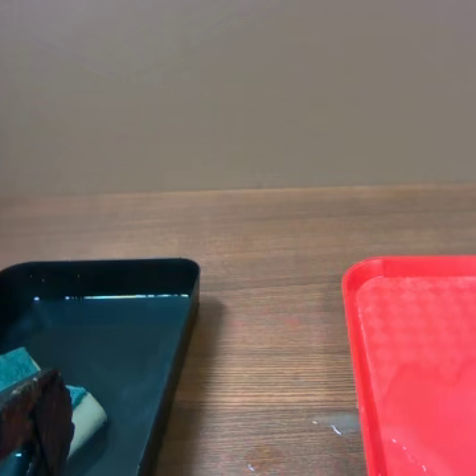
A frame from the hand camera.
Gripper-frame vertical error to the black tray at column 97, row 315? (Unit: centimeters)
15.5 down

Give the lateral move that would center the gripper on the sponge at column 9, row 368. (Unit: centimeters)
18.7 to the left

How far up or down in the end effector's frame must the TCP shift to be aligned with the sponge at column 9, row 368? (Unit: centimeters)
13.4 down

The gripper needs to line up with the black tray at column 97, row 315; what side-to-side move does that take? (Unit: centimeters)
16.7 to the left

